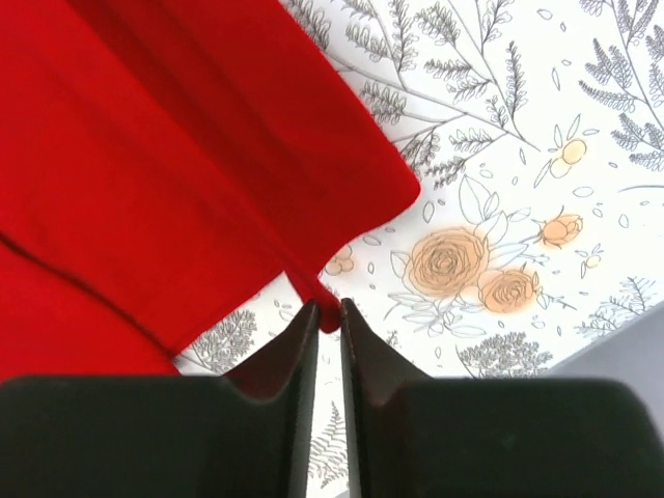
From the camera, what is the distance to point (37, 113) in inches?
5.59

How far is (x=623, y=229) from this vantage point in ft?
0.638

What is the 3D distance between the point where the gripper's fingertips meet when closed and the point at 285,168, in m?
0.057

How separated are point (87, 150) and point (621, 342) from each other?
0.959 ft

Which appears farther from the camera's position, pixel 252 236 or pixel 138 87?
pixel 252 236

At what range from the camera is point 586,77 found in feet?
0.507

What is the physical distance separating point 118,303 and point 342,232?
0.108 m

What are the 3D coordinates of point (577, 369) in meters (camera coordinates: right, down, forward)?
(0.150, 0.071, 0.248)

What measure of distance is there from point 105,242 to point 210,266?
44 millimetres

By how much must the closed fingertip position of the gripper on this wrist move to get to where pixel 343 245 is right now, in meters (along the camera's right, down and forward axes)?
(0.007, -0.023, 0.031)

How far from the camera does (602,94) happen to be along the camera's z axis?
0.520ft

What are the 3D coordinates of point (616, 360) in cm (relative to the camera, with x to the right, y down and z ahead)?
(17.4, 6.5, 24.6)

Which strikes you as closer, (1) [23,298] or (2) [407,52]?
(2) [407,52]

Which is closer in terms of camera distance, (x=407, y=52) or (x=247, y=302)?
(x=407, y=52)

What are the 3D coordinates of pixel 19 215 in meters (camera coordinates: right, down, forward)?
(-0.122, -0.015, 0.157)

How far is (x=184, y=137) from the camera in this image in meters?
0.149

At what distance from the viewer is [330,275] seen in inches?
7.55

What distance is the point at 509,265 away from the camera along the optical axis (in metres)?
0.199

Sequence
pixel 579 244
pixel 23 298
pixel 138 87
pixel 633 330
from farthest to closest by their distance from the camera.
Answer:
pixel 633 330, pixel 579 244, pixel 23 298, pixel 138 87

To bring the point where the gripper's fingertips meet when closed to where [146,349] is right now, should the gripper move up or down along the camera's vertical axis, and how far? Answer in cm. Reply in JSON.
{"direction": "down", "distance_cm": 2.7}

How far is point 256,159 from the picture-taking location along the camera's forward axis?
0.520 feet

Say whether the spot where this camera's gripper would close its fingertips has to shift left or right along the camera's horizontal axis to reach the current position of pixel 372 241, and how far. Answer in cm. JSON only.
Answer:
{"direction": "right", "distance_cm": 2.0}

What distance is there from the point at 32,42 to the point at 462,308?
20.7 cm

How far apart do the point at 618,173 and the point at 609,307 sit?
8.2 centimetres

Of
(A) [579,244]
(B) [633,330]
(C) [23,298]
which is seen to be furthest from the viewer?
(B) [633,330]

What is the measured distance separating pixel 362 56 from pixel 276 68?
3.1cm

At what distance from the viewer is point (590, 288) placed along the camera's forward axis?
0.213 meters
